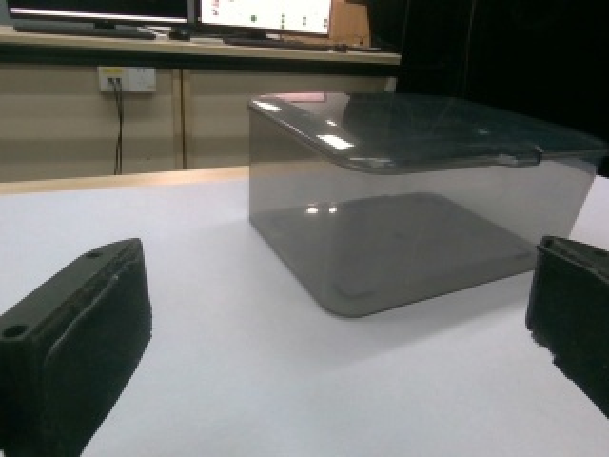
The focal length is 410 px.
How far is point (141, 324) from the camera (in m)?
0.086
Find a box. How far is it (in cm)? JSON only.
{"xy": [413, 198], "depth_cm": 23.0}
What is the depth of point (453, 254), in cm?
26.8
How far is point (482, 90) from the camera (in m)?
1.435
